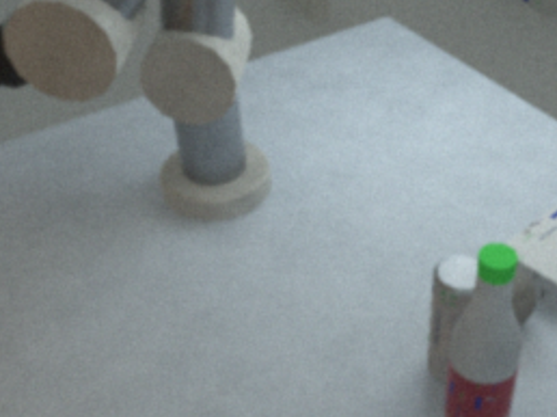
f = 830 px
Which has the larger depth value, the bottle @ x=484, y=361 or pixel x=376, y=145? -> Pixel x=376, y=145.
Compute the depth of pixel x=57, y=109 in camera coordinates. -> Approx. 271.1 cm.
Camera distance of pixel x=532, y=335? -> Approx. 85.5 cm.
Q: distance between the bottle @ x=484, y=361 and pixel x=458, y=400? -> Approx. 6.2 cm.
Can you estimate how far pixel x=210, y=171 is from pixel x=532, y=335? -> Approx. 43.1 cm.
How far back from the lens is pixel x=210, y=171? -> Approx. 103.1 cm.
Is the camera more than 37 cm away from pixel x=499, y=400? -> Yes.
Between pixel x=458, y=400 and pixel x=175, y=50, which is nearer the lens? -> Pixel x=458, y=400.
